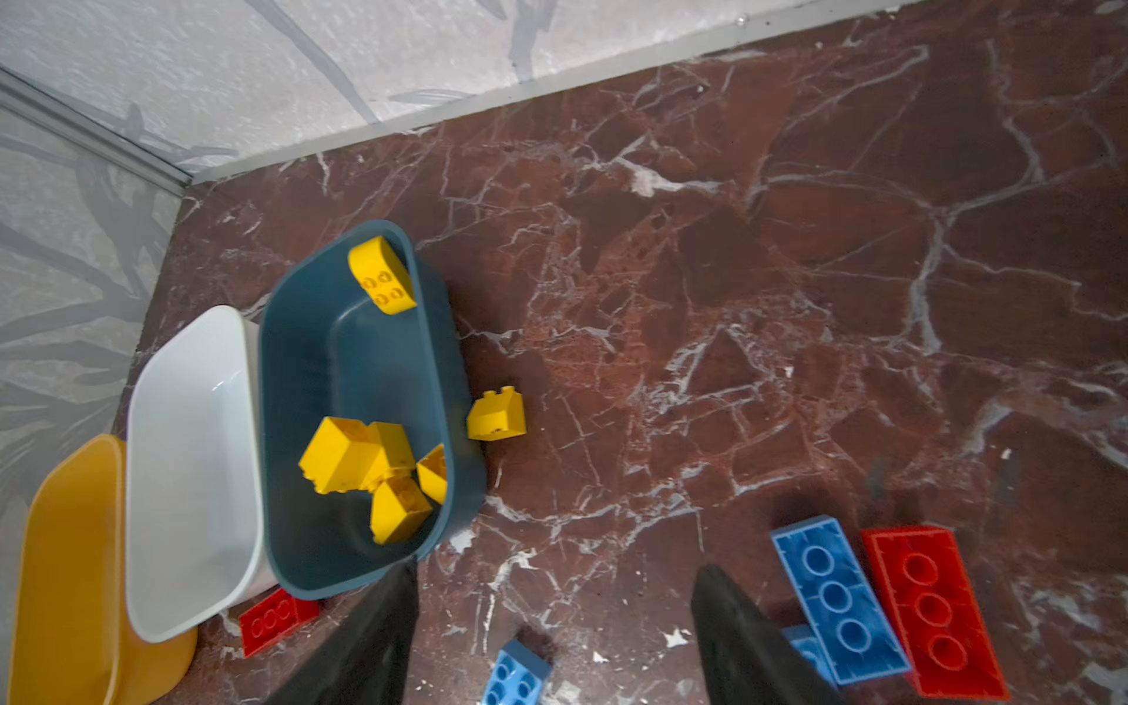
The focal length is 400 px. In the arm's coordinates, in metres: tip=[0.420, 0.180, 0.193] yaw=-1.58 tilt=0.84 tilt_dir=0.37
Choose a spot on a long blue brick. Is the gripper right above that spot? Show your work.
Long blue brick: pixel (848, 620)
Where the gripper would land: (653, 518)
Gap right in the image ≈ 0.092 m
Gap up in the image ≈ -0.039 m
Image right, in the arm's axes = (cos(yaw), sin(yaw)) = (cos(-1.58), sin(-1.58)) = (-0.009, -1.000)
Image up, in the arm's axes = (-sin(yaw), cos(yaw)) = (1.000, -0.009)
Move = gap right * image right + gap up * image up = 0.092 * (-0.009, -1.000) + (-0.039) * (1.000, -0.009) = (-0.040, -0.092) m
Goal = tip + move = (0.420, 0.180) + (-0.040, -0.092) = (0.380, 0.088) m
Distance to move = sqrt((-0.040)^2 + (-0.092)^2) = 0.100 m
Lined up (within 0.02 m)? 0.100 >= 0.02, so no
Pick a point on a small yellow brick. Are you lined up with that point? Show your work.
Small yellow brick: pixel (432, 466)
Where the gripper would land: (653, 518)
Gap right in the image ≈ -0.151 m
Gap up in the image ≈ 0.033 m
Image right, in the arm's axes = (cos(yaw), sin(yaw)) = (cos(-1.58), sin(-1.58)) = (-0.009, -1.000)
Image up, in the arm's axes = (-sin(yaw), cos(yaw)) = (1.000, -0.009)
Move = gap right * image right + gap up * image up = -0.151 * (-0.009, -1.000) + 0.033 * (1.000, -0.009) = (0.034, 0.151) m
Goal = tip + move = (0.420, 0.180) + (0.034, 0.151) = (0.454, 0.331) m
Distance to move = sqrt(0.034^2 + 0.151^2) = 0.155 m
Lined up (within 0.02 m)? 0.155 >= 0.02, so no
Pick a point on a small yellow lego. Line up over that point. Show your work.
Small yellow lego: pixel (373, 262)
Where the gripper would land: (653, 518)
Gap right in the image ≈ -0.198 m
Gap up in the image ≈ 0.181 m
Image right, in the arm's axes = (cos(yaw), sin(yaw)) = (cos(-1.58), sin(-1.58)) = (-0.009, -1.000)
Image up, in the arm's axes = (-sin(yaw), cos(yaw)) = (1.000, -0.009)
Move = gap right * image right + gap up * image up = -0.198 * (-0.009, -1.000) + 0.181 * (1.000, -0.009) = (0.183, 0.196) m
Goal = tip + move = (0.420, 0.180) + (0.183, 0.196) = (0.603, 0.376) m
Distance to move = sqrt(0.183^2 + 0.196^2) = 0.268 m
Lined up to begin with (within 0.02 m)? 0.268 >= 0.02, so no
